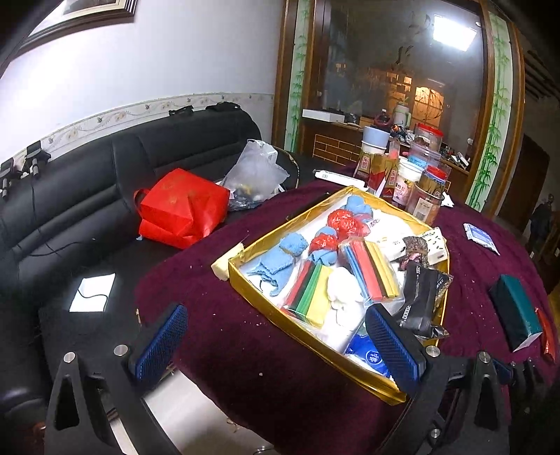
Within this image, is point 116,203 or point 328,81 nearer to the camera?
point 116,203

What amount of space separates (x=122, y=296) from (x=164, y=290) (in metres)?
0.519

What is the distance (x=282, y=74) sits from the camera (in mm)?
1272

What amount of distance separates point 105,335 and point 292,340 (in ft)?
1.990

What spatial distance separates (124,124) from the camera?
80.9cm

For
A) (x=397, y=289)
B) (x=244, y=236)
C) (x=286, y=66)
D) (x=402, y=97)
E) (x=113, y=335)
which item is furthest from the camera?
(x=286, y=66)

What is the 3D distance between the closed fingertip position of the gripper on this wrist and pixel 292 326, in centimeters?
6.4

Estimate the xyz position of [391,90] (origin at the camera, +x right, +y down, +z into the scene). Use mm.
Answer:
(789, -1033, 1046)

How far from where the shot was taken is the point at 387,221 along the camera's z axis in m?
0.314

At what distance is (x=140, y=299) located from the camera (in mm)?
223

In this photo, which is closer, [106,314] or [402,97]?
[106,314]

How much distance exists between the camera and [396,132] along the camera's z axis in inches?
41.74

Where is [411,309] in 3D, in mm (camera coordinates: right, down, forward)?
(136, 70, 179)

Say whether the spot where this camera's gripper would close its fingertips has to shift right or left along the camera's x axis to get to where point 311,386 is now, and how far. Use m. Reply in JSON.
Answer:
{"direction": "right", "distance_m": 0.032}

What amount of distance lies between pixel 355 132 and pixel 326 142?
224 mm

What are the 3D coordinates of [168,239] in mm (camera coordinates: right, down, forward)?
(-400, -4, 724)

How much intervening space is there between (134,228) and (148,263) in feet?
0.701

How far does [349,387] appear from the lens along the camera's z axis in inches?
6.24

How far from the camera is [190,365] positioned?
164 millimetres

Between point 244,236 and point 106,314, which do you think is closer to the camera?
point 244,236

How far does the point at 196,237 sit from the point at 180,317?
0.651 metres

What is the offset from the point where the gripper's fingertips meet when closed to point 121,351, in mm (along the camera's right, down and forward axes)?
(-59, 7, -72)

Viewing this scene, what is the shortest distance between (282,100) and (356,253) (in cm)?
164.6

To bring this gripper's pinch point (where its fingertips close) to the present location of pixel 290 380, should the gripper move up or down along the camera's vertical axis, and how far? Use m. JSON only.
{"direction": "down", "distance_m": 0.090}

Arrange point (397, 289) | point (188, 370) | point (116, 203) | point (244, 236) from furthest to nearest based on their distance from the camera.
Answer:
point (116, 203), point (244, 236), point (397, 289), point (188, 370)

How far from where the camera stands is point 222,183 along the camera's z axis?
3.307ft

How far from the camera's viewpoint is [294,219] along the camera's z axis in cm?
28.8
